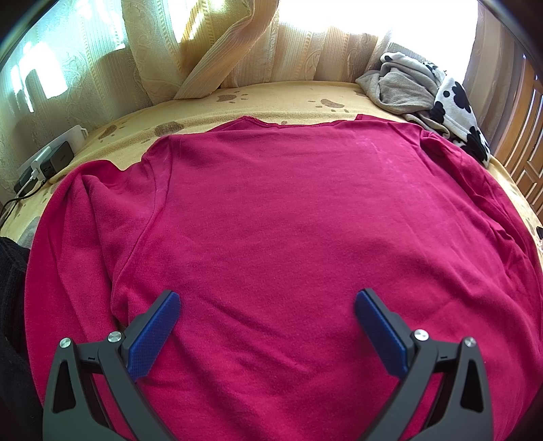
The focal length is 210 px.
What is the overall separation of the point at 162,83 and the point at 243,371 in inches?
17.30

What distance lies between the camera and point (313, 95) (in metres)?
0.320

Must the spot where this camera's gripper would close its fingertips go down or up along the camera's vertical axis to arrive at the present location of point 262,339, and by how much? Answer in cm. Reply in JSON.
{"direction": "down", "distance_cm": 2.1}

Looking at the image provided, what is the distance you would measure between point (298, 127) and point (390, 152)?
0.377ft

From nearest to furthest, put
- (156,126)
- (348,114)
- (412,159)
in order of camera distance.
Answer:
(412,159) < (156,126) < (348,114)

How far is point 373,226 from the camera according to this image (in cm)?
13.7

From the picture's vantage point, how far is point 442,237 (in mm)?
130

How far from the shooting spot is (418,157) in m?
0.201

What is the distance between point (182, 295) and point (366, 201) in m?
0.149

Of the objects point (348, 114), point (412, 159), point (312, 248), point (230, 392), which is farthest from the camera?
point (348, 114)

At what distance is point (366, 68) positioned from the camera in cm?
35.6

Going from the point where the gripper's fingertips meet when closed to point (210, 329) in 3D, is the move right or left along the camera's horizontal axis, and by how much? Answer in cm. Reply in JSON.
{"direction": "left", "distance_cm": 3.0}

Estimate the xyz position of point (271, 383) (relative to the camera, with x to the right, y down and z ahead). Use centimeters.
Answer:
(0.2, 7.5, 8.2)

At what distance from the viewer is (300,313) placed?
10.5 cm

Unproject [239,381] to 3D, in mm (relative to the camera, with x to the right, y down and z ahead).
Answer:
(-14, 74, 82)

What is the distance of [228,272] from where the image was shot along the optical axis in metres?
0.119

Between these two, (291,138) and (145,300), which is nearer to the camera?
(145,300)

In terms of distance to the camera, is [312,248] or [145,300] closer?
[145,300]

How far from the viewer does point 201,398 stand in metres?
0.076

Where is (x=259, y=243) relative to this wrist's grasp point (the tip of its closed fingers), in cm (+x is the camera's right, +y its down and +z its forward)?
(-0.5, -2.7, 0.1)

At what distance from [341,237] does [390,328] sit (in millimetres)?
74

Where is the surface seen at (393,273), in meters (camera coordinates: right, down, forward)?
(0.082, 0.027, 0.115)

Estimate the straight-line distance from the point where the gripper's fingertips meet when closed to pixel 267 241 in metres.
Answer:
0.029

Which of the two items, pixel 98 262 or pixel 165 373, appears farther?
pixel 98 262

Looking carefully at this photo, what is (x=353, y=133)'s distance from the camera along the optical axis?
0.224m

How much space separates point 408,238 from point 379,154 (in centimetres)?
11.5

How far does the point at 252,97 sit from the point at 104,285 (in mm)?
350
